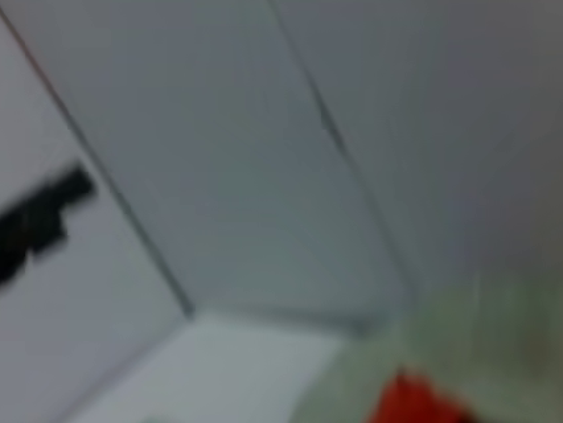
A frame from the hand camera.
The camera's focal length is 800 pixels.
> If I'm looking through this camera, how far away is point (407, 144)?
55.5 centimeters
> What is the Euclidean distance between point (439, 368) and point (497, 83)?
21.0 centimeters
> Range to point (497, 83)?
47.3 centimeters
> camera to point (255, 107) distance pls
65.2 centimeters
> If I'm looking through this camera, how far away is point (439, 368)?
56.9 centimeters
